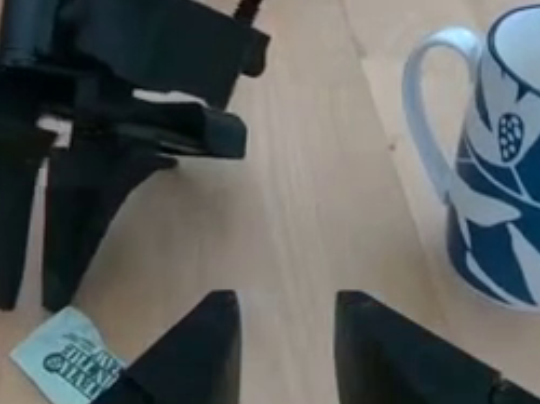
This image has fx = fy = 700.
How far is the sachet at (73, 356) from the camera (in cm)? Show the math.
True size: about 3.0 cm
Endpoints: (38, 388), (98, 335)
Size in the image = sqrt((98 - 38)^2 + (388 - 335)^2) = 80 px
Depth = focal length * true size / size in the image = 700 * 3.0 / 80 = 26.2 cm
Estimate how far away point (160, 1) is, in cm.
23.3
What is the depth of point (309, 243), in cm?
31.9
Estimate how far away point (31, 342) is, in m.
0.27
